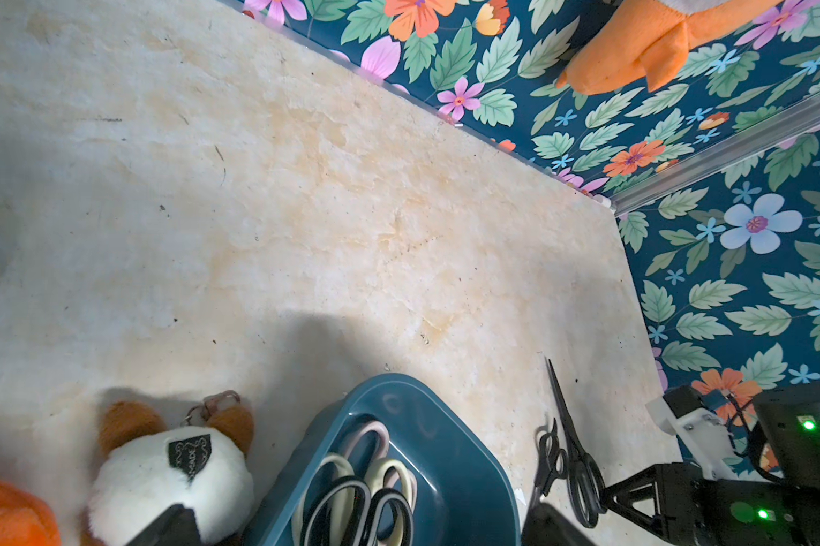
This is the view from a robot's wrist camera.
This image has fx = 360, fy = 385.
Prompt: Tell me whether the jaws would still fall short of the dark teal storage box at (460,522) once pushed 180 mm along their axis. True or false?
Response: false

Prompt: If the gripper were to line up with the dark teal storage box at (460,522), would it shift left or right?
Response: right

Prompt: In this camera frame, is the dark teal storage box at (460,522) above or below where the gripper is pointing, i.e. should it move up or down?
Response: down

